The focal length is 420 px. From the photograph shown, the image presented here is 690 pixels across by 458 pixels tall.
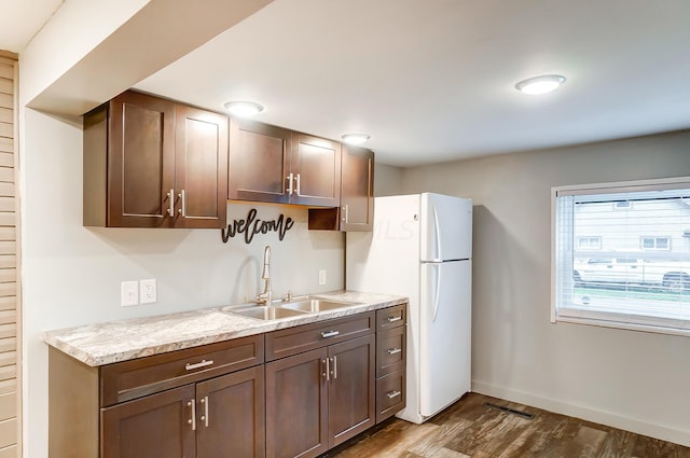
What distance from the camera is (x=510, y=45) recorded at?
62.5 inches

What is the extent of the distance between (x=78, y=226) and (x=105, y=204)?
0.91ft

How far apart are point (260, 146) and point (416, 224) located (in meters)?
1.30

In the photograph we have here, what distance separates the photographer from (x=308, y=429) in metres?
2.47

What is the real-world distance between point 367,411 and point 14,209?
2364 mm

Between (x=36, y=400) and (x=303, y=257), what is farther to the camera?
(x=303, y=257)

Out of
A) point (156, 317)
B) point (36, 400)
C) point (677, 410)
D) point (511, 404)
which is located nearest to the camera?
point (36, 400)

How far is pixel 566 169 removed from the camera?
3.34 metres

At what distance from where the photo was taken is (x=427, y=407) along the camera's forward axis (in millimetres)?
3143

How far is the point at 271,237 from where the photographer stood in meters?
3.09

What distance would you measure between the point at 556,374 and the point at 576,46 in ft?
8.91

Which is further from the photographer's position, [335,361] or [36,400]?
[335,361]

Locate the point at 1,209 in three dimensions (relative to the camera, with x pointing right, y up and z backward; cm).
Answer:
(-158, 9, -193)

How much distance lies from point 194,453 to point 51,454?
699 mm

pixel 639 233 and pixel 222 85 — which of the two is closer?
pixel 222 85

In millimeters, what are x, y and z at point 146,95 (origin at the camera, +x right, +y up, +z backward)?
(-994, 668, -2100)

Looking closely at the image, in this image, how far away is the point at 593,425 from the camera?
10.3ft

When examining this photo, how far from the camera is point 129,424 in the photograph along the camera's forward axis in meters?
1.71

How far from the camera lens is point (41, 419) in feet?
6.48

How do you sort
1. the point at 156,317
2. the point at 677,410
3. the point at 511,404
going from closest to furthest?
the point at 156,317 → the point at 677,410 → the point at 511,404

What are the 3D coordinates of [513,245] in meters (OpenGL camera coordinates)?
(1.45, -0.14, -3.62)

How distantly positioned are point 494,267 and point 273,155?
7.25ft

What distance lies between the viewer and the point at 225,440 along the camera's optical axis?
80.3 inches
